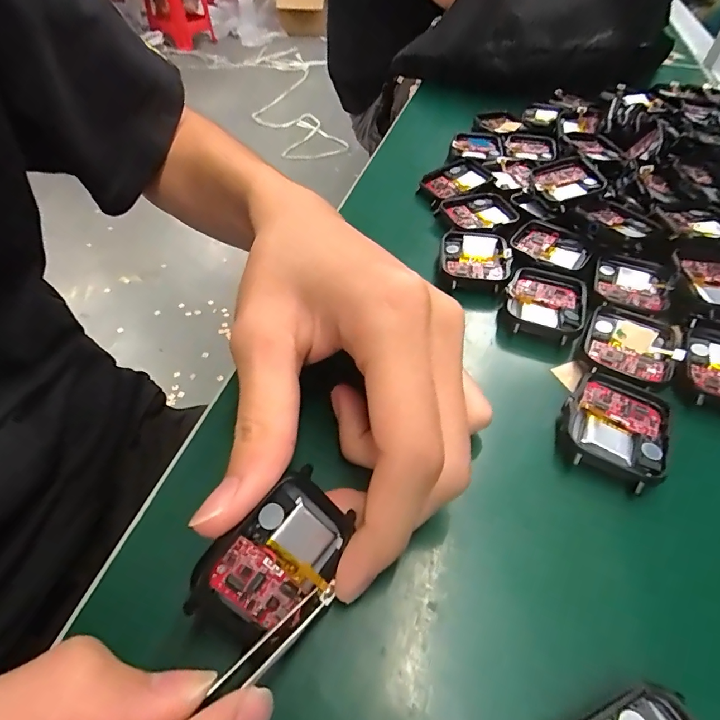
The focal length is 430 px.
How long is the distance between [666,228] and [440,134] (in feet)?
0.74

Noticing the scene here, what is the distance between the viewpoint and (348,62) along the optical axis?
900 millimetres

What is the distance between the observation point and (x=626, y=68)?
38.8 centimetres

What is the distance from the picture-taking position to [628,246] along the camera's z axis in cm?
23.4

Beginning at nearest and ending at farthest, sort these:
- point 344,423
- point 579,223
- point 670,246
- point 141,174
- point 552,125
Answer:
point 344,423
point 670,246
point 579,223
point 141,174
point 552,125

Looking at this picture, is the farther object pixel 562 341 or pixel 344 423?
pixel 562 341

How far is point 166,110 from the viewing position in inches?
11.42

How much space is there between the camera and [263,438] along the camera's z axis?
0.422 ft

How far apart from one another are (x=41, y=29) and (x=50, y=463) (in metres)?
0.25

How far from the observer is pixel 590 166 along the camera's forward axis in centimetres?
28.1

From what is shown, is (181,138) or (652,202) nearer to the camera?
(652,202)

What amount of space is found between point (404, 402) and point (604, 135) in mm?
315

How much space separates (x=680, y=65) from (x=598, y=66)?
0.19m

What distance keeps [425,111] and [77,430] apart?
0.40 meters

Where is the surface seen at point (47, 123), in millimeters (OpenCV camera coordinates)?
(-168, -127, 233)

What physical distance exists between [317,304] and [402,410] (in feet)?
0.15

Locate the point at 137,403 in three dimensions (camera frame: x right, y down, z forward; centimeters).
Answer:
(-18.8, 3.7, 36.6)

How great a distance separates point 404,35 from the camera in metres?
0.82

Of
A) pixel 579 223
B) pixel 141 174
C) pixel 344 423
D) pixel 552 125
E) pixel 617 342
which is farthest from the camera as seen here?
pixel 552 125

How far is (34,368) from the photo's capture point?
0.985 ft

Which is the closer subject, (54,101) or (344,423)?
(344,423)

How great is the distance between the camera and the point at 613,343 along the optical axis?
20.1cm

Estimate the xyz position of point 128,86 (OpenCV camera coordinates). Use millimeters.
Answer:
(-141, -167, 264)
